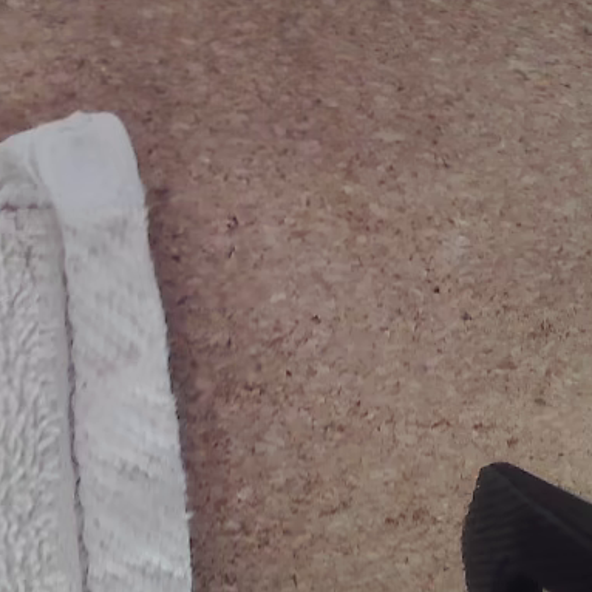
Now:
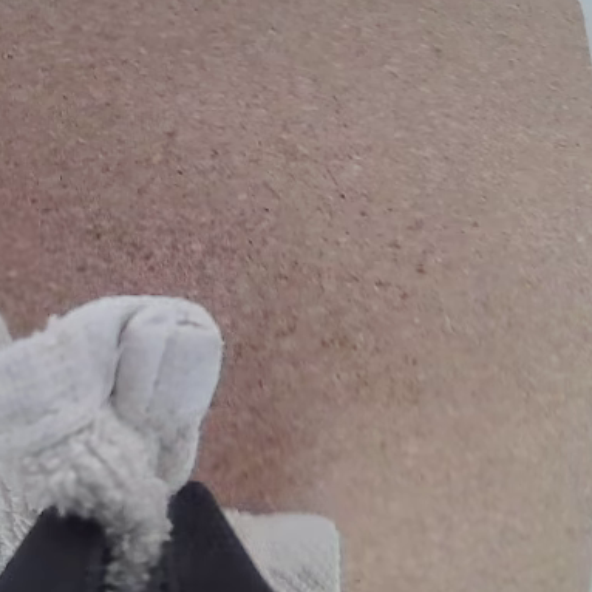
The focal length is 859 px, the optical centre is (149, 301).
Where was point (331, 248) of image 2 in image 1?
[413, 379]
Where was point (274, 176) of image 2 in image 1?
[333, 270]
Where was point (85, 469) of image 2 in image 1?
moved
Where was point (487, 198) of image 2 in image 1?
out of view
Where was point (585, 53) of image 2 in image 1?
out of view
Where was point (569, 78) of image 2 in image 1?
out of view
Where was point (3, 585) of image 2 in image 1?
on the gripper
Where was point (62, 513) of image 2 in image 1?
on the gripper
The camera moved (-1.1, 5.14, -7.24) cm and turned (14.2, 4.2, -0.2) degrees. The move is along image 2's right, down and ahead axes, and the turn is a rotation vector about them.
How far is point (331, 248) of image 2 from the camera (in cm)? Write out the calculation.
Match in image 1: (413, 379)
Lens distortion: too large to triangulate
Depth by eye ≈ 18.5 cm
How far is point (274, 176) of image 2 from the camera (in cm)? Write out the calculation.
Match in image 1: (333, 270)
Lens distortion: small
With the camera's turn undone = (333, 270) rotated by (-14.2, -4.2, 0.2) degrees = (271, 485)
Disparity in y = 485 − 176 = 309 px
Pixels from centre = 485 − 301 = 184 px
Depth = (focal length × move down − pixels from centre × move ahead) ÷ disparity = (859 × 5.14 − 184 × (-7.24)) ÷ 309 = (4415.26 − (-1332.16)) ÷ 309 = 5747.42 ÷ 309 = 18.6 cm
